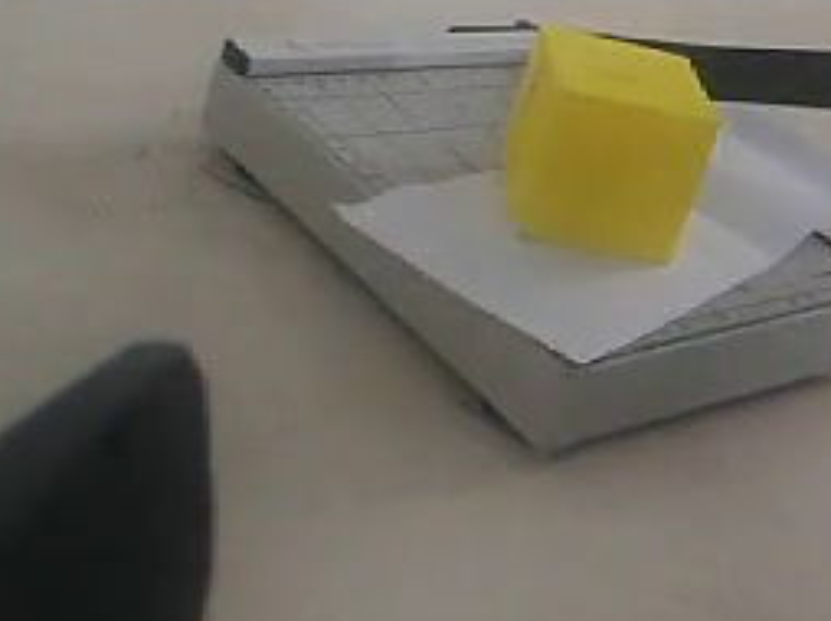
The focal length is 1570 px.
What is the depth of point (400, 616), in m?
0.43
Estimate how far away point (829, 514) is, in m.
0.53
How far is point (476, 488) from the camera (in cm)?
48.4
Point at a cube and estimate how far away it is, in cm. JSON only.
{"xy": [616, 122], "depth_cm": 55.2}
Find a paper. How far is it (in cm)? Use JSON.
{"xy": [777, 187], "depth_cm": 64.2}
